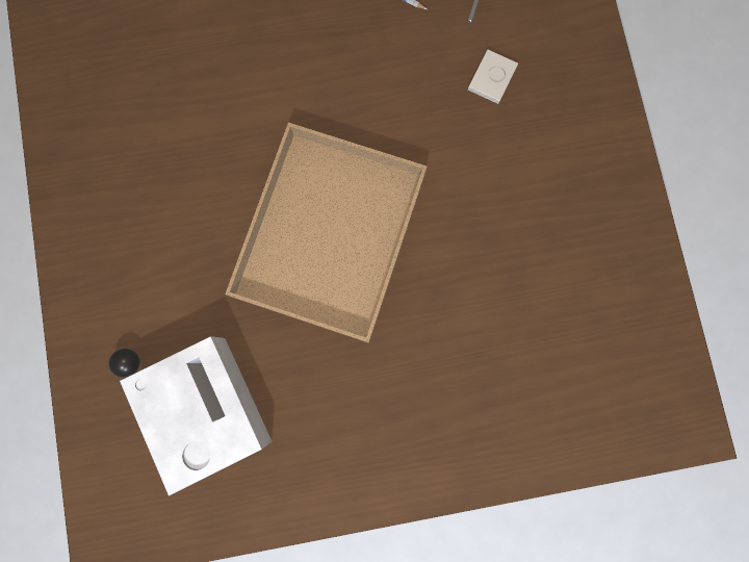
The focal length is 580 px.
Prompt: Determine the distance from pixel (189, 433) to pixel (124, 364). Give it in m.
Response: 0.135 m.

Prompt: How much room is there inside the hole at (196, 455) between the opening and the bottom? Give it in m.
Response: 0.007 m.

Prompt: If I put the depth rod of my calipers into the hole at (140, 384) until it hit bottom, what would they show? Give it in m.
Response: 0.003 m.

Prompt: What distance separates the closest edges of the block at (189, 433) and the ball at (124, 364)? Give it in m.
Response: 0.008 m.

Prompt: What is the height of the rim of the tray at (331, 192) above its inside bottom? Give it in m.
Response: 0.032 m.

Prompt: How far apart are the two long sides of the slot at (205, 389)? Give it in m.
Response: 0.018 m.

